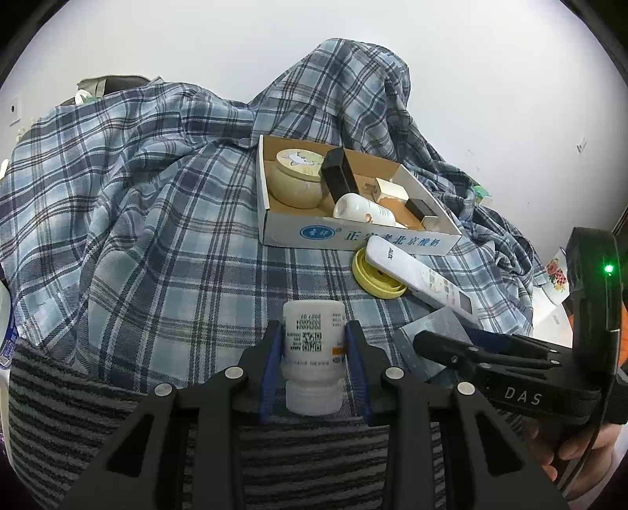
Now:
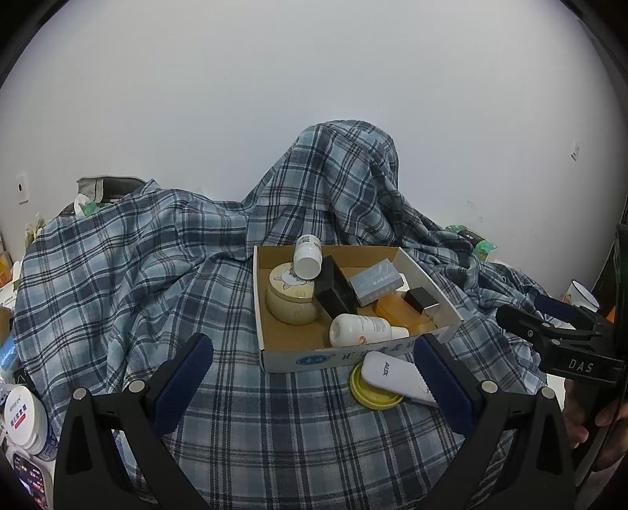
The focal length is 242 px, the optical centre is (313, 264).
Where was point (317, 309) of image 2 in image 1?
[323, 191]
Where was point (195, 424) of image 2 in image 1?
[179, 295]
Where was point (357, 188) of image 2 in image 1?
[369, 100]
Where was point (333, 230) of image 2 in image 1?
[338, 135]
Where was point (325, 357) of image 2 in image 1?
[331, 231]
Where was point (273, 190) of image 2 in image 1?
[288, 85]
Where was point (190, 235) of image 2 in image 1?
[193, 123]
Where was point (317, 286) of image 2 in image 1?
[326, 166]
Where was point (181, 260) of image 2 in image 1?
[182, 143]
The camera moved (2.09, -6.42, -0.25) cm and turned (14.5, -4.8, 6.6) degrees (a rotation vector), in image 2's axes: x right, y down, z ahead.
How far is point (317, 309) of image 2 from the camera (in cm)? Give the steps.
In image 1: (323, 191)
Lens distortion: small
Without the rotation = (323, 191) rotated by (-14.5, 4.8, -6.6) degrees = (338, 252)
Disparity in y = 252 − 309 = -57 px
Pixels from centre = 252 − 264 = -12 px
Depth = (focal length × move down − pixels from centre × move ahead) ÷ disparity = (242 × (-6.42) − (-12) × (-0.25)) ÷ (-57) = (-1553.64 − 3) ÷ (-57) = -1556.64 ÷ (-57) = 27.3 cm
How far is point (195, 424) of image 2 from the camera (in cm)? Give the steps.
In image 1: (179, 295)
Lens distortion: too large to triangulate
Depth by eye ≈ 15.4 cm
